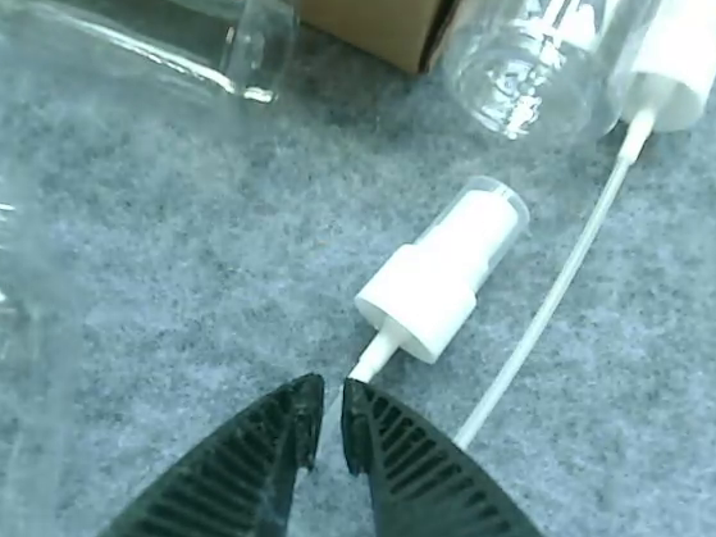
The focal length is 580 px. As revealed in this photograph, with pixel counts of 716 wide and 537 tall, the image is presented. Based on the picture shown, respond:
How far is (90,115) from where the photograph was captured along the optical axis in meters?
0.145

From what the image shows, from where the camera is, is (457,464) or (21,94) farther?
(21,94)

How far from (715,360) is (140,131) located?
6.02 inches

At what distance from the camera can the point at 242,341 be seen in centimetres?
13.7

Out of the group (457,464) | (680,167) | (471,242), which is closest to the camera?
(457,464)

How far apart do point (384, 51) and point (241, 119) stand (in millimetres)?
39

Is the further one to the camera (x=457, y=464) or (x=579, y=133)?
(x=579, y=133)

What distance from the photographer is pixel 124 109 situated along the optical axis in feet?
0.478

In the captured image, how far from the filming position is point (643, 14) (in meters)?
0.157

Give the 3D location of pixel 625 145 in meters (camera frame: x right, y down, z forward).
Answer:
(0.066, -0.030, 0.141)

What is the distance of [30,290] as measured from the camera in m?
0.136

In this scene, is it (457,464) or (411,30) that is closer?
(457,464)

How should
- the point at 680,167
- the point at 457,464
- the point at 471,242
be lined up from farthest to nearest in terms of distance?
the point at 680,167 → the point at 471,242 → the point at 457,464

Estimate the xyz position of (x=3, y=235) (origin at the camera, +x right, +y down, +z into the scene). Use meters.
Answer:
(-0.083, -0.008, 0.138)

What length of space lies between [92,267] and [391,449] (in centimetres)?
8.4

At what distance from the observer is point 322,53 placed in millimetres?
150

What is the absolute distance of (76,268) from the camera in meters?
0.138

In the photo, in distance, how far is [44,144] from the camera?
0.469 feet

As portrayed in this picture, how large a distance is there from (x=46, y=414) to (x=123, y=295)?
0.031 m

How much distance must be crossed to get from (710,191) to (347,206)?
0.094 metres

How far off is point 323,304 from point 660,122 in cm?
9.5

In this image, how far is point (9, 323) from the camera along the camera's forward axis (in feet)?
0.442

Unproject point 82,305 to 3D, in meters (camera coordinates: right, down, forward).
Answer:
(-0.064, 0.009, 0.136)
